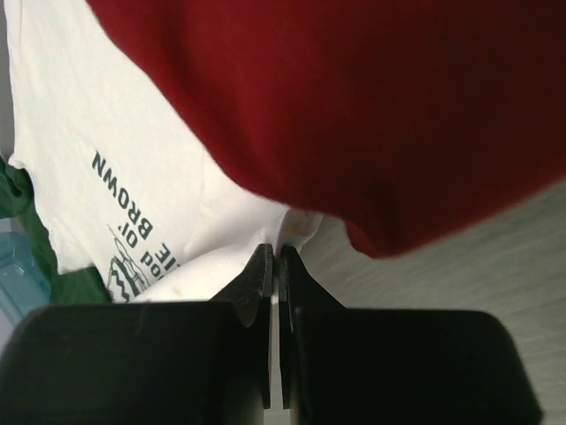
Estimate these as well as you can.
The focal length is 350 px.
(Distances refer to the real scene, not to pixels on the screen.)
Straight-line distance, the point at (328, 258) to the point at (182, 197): 5.1 in.
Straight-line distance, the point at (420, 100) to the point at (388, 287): 3.9 in.
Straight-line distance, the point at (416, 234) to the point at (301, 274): 1.7 in.
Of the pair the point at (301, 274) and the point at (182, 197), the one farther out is the point at (182, 197).
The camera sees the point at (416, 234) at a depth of 4.6 in.
